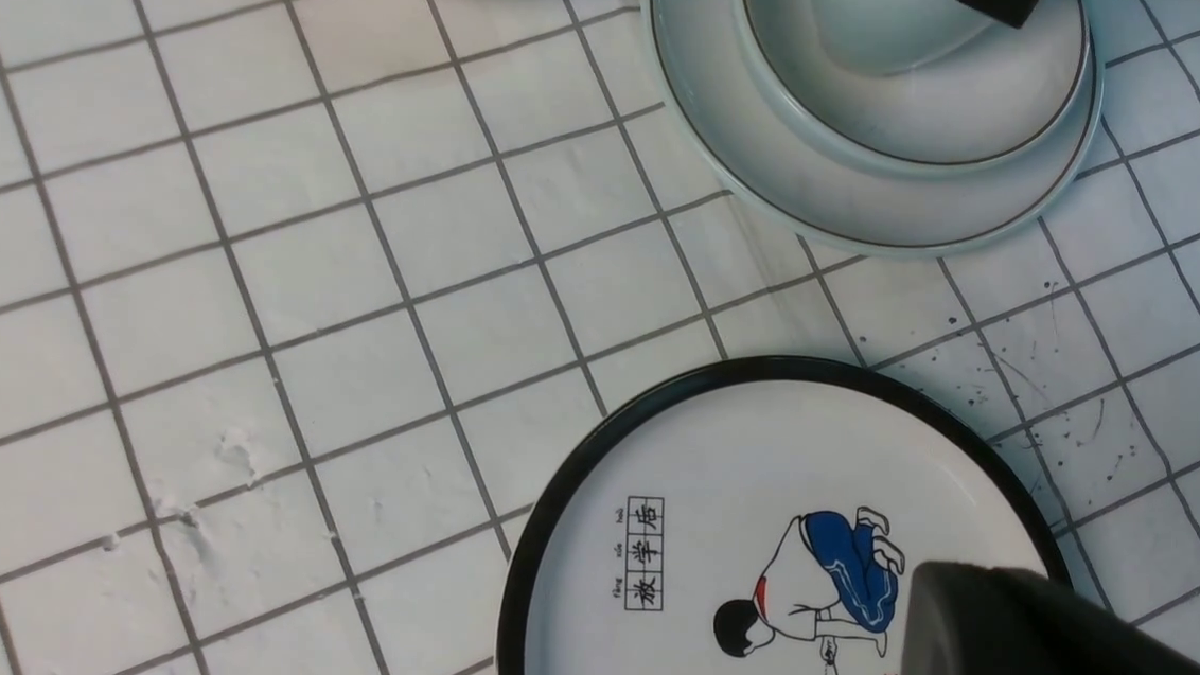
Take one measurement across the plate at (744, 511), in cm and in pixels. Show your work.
Physical size ≈ 17.9 cm
Edges: (514, 554), (1058, 554)
Size in pixels = 1058 − 514 = 544 px
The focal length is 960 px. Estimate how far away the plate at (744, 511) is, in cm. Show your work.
Depth = focal length × physical size / size in pixels = 960 × 17.9 / 544 = 31.6 cm
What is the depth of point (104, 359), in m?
0.301
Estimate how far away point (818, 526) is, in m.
0.323
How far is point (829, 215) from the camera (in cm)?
34.4
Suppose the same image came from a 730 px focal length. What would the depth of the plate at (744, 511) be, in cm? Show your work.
Depth = focal length × physical size / size in pixels = 730 × 17.9 / 544 = 24.0 cm
